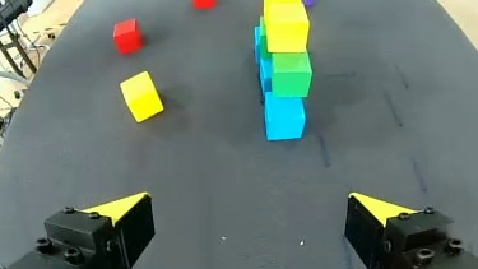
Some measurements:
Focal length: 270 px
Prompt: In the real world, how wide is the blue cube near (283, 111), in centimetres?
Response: 3.1 cm

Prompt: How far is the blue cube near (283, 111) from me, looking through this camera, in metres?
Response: 0.213 m

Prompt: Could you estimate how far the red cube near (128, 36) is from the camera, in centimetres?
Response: 29.6 cm

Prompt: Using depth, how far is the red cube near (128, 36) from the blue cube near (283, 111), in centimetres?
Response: 21.7 cm

